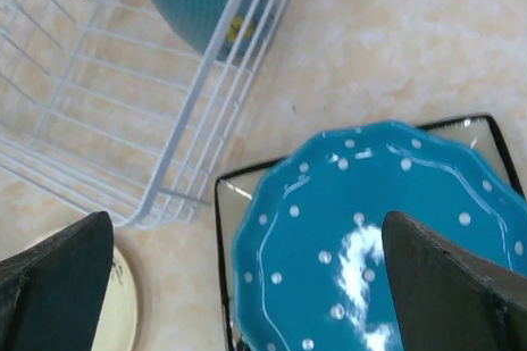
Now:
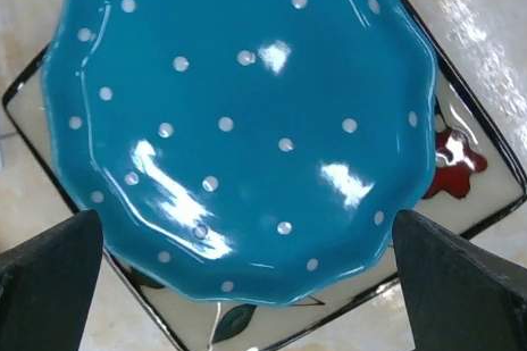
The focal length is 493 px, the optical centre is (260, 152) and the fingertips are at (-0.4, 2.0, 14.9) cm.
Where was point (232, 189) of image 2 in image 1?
[349, 324]
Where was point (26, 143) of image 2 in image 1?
[215, 215]
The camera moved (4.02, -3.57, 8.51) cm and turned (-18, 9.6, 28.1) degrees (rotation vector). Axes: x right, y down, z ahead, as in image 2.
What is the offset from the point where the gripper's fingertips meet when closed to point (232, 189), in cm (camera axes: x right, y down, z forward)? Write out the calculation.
In image 1: (349, 324)
Lens distortion: small
Without the rotation = (349, 324) rotated by (18, -9.6, -28.1) degrees = (295, 128)
Shift in x = 295 - 232 = 63 px
Pixels from centre = 295 - 260 = 35 px
Depth = (focal length * move right - pixels from centre * move ahead) / shift = (493 * 4.02 - 35 * 8.51) / 63 = (1981.86 - 297.85) / 63 = 1684.01 / 63 = 26.7 cm
Right of the camera = (x - centre x) * depth / focal length = (232 - 260) * 26.7 / 493 = -1.5 cm
Down from the camera = (y - centre y) * depth / focal length = (189 - 152) * 26.7 / 493 = 2.0 cm
From the fingertips = (right, down, depth) - fingertips = (-1.5, 2.0, 26.7) - (-0.4, 2.0, 14.9) = (-1.1, 0.0, 11.8) cm
Would closing now pinch that exact spot? no
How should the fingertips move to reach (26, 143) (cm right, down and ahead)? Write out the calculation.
In image 1: (215, 215)
Lens distortion: small
Without the rotation = (215, 215) rotated by (18, -9.6, -28.1) degrees = (130, 99)
Shift in x = 130 - 26 = 104 px
Pixels from centre = 130 - 260 = -130 px
Depth = (focal length * move right - pixels from centre * move ahead) / shift = (493 * 4.02 - (-130) * 8.51) / 104 = (1981.86 - (-1106.3)) / 104 = 3088.16 / 104 = 29.7 cm
Right of the camera = (x - centre x) * depth / focal length = (26 - 260) * 29.7 / 493 = -14.1 cm
Down from the camera = (y - centre y) * depth / focal length = (143 - 152) * 29.7 / 493 = -0.5 cm
From the fingertips = (right, down, depth) - fingertips = (-14.1, -0.5, 29.7) - (-0.4, 2.0, 14.9) = (-13.7, -2.5, 14.8) cm
Would closing now pinch that exact spot? no
